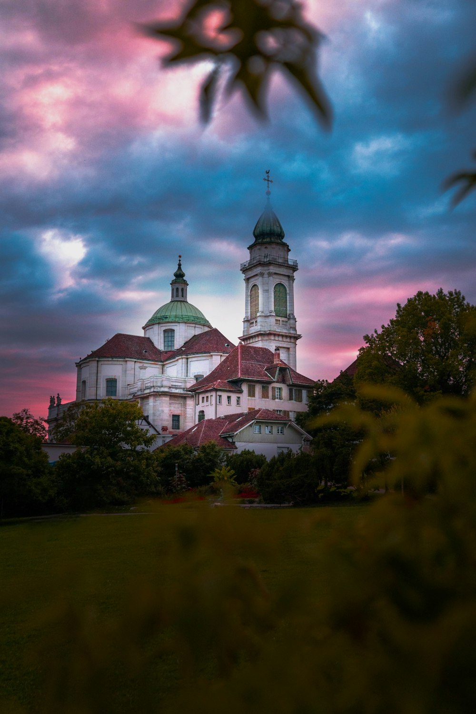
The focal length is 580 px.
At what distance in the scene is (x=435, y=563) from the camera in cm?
98

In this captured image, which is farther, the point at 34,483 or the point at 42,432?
the point at 42,432

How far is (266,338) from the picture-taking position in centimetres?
7625

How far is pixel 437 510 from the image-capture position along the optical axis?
3.30 feet

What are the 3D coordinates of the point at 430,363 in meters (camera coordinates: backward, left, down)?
(-34.41, -11.49, 0.38)

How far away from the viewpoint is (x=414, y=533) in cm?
97

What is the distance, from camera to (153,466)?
34.2 m

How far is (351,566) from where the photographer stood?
0.98m

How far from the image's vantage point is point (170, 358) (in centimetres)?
7750

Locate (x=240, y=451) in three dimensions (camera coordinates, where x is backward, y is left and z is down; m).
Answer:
(-43.78, -0.16, 7.19)

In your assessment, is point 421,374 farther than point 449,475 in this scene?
Yes

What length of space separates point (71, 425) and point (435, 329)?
3537 centimetres

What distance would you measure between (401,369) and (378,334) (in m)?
3.33

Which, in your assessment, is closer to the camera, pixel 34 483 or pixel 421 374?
pixel 34 483

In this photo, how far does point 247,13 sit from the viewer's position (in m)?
0.93

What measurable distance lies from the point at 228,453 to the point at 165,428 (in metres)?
22.9

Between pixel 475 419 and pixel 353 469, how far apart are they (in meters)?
0.27

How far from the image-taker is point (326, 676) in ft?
3.21

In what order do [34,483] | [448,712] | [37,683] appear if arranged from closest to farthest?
[448,712] < [37,683] < [34,483]

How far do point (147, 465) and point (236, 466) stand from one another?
7555 mm

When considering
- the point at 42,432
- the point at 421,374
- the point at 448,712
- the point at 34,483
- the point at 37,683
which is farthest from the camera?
the point at 42,432

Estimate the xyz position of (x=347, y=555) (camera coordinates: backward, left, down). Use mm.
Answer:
(-993, -189, 342)

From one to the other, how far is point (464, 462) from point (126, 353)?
77530 mm
